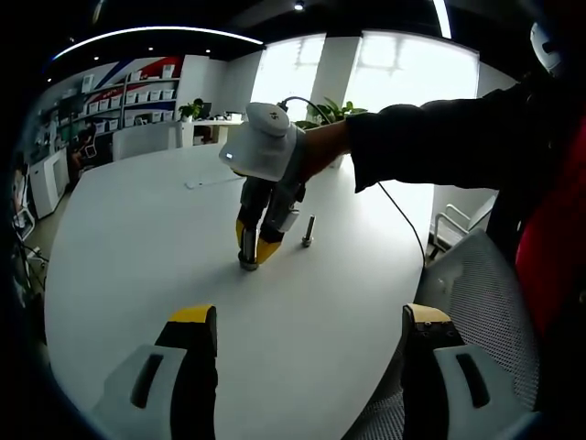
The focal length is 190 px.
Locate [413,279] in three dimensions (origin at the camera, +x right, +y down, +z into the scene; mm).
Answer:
(224, 112, 336)

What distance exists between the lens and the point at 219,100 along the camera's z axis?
4.059 metres

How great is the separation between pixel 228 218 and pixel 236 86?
16.038 ft

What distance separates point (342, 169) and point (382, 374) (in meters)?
0.993

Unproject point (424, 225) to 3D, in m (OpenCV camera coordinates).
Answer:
(0.431, 0.007, 0.592)

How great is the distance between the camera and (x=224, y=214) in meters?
0.399

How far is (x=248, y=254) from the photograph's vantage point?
27.3 centimetres

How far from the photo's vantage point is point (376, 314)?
0.826ft

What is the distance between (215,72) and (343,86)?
11.829 feet

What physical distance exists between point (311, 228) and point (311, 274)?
0.287ft

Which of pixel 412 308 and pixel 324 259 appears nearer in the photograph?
pixel 412 308

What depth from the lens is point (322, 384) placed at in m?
0.155

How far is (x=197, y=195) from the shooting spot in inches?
17.53

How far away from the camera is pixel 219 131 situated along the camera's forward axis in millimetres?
2937

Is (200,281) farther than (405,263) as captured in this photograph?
No

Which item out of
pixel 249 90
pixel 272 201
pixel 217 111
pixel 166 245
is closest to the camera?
pixel 272 201

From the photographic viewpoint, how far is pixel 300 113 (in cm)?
300.2
